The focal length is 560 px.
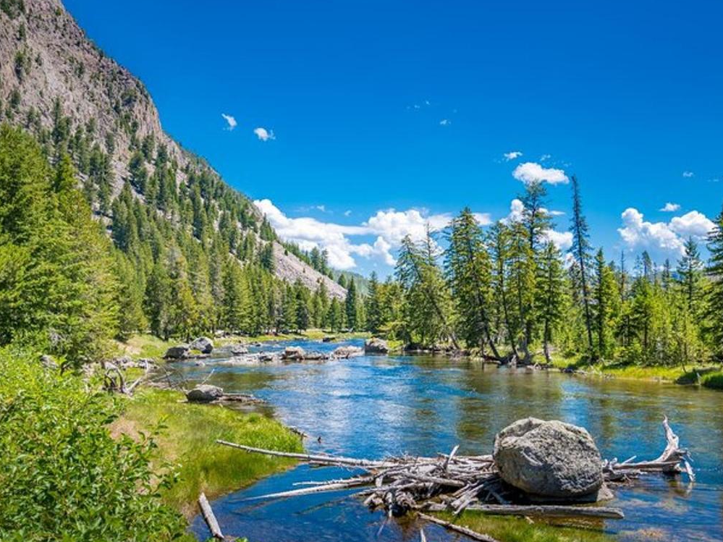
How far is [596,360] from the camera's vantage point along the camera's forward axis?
5835 centimetres

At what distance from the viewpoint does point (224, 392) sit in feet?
124

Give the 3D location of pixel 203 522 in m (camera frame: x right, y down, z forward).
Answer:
(-3.94, 6.27, 14.11)

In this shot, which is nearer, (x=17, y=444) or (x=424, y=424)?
(x=17, y=444)

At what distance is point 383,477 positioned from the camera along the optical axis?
16290mm

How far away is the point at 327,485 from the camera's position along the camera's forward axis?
16451 mm

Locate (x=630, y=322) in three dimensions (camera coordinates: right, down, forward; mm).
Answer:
(30393, 5805, 62684)

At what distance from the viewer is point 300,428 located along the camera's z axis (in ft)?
87.4

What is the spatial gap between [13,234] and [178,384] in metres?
15.4

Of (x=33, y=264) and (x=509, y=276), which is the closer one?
(x=33, y=264)

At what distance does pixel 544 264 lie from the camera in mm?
67096

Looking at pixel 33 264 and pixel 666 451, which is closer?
pixel 666 451

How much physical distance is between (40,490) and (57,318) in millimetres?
29893

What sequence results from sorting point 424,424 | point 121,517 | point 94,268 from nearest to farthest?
point 121,517 < point 424,424 < point 94,268

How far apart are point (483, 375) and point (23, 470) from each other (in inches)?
1799

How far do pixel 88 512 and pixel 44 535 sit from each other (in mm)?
497

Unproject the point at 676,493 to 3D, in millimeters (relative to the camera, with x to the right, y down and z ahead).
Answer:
(9226, 6530, 16261)

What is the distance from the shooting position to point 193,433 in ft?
68.8

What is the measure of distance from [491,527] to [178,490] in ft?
27.1

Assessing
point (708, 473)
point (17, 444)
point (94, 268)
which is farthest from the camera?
point (94, 268)

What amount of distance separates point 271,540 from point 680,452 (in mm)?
13589

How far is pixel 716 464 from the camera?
767 inches

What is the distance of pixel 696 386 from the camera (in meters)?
42.3
